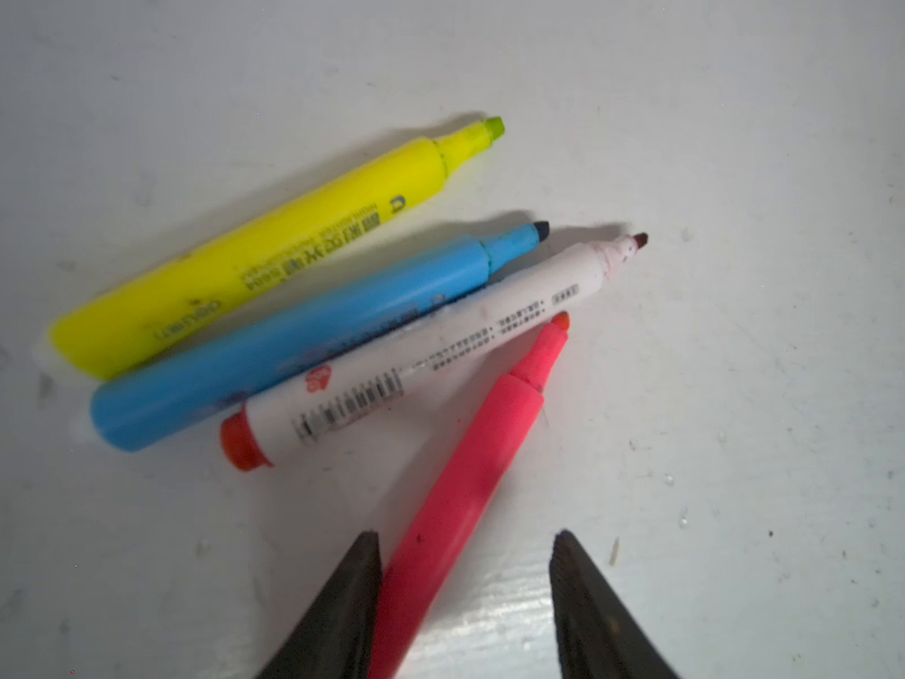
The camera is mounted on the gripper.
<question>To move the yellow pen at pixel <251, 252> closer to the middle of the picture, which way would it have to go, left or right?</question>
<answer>Right</answer>
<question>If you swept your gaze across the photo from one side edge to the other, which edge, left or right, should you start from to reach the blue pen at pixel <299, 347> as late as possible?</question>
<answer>Right</answer>
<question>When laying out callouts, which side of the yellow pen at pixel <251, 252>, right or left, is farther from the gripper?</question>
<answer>Left</answer>
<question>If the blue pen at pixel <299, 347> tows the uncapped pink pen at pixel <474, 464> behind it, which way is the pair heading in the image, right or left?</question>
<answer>Left</answer>
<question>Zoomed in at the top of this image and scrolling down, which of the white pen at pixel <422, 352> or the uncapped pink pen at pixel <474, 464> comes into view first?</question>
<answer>The white pen</answer>
